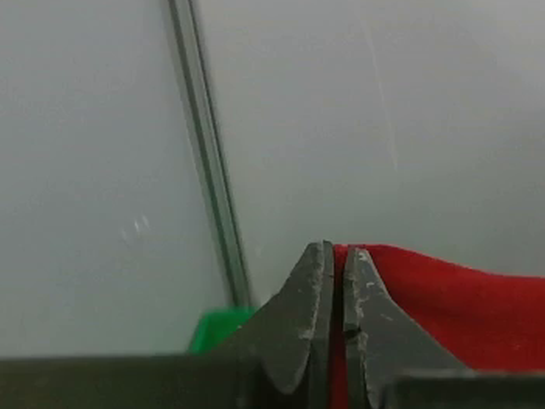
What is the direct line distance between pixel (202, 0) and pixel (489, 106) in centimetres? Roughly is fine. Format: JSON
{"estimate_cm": 34}
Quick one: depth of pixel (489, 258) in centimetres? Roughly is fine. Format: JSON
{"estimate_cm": 79}
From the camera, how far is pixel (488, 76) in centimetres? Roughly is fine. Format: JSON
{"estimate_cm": 64}
